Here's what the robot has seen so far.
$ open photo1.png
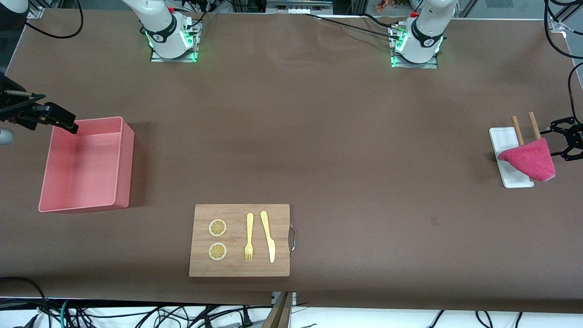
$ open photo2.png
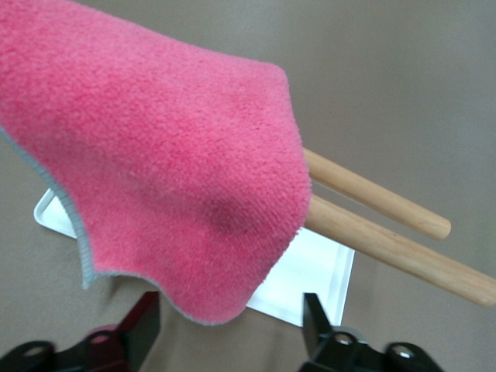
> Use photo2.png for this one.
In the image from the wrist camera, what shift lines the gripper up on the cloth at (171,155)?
Move 0.017 m to the left and 0.079 m up.
